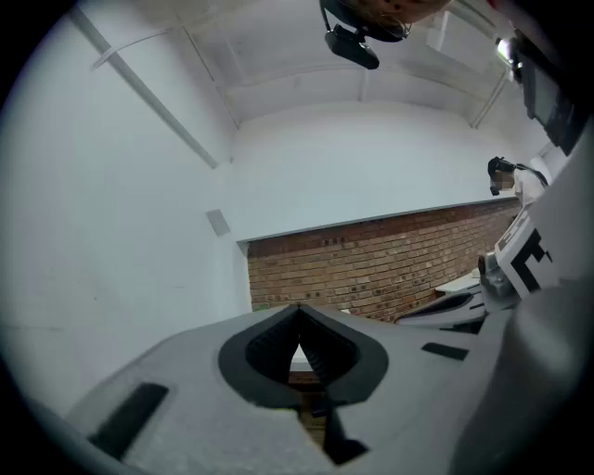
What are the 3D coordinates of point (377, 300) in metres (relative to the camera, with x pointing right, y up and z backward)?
(0.638, -0.504, -0.973)

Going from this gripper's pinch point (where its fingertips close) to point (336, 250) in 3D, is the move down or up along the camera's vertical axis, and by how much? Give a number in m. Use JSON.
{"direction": "down", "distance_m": 0.061}

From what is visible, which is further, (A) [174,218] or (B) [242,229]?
(B) [242,229]

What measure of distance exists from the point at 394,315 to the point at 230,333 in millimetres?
1323

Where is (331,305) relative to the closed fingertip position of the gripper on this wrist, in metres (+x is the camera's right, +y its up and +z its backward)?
(0.267, -0.493, -0.920)

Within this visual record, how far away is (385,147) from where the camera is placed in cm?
109.4

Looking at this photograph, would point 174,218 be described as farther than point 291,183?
No

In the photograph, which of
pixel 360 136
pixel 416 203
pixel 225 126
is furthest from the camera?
pixel 225 126

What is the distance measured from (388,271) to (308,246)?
70.0 cm

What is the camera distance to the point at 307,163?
1184 millimetres

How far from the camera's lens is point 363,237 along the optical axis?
111.4 centimetres

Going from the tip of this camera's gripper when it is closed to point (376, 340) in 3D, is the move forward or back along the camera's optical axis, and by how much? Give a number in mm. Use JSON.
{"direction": "back", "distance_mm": 56}

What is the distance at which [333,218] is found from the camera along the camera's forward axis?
1.038 meters

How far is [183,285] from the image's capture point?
68.6 centimetres

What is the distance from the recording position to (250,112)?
4.727 ft

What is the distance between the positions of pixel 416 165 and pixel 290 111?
62.26 inches

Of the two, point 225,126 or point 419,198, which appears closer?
point 419,198

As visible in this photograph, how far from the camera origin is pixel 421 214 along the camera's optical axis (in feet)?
3.451

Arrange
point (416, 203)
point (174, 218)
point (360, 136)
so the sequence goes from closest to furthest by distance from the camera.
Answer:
point (174, 218), point (416, 203), point (360, 136)

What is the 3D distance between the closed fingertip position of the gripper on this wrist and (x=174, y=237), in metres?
0.961

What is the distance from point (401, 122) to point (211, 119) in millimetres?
2104

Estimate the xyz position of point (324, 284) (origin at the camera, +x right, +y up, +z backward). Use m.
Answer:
(0.218, -0.381, -1.082)

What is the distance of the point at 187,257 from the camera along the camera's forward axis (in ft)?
2.503

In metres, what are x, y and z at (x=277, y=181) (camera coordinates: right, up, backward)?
(-0.181, 0.501, -1.195)

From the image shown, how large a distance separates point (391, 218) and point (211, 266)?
61.05 inches

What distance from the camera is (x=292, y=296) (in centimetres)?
110.0

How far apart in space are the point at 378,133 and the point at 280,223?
1388mm
